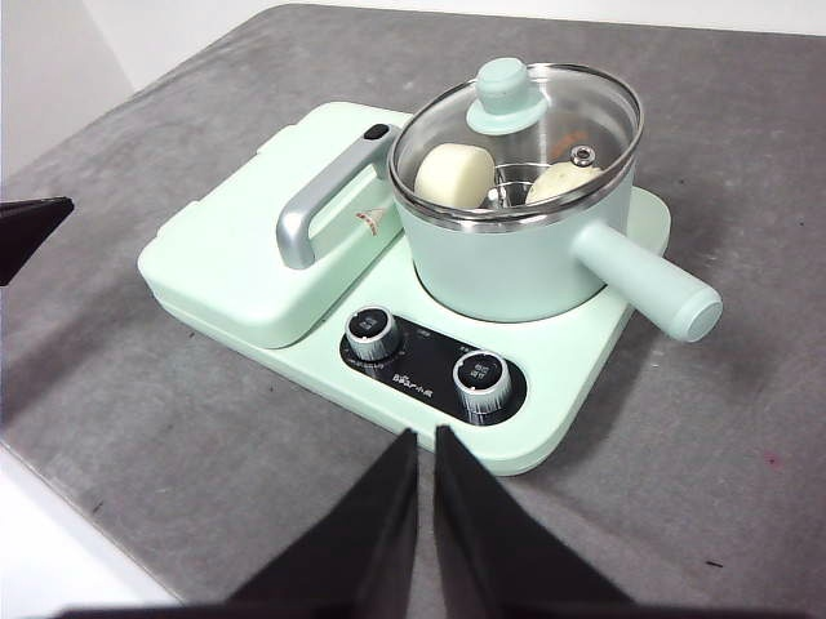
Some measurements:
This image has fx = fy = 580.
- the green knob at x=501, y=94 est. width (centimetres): 4.2
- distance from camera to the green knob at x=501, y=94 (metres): 0.327
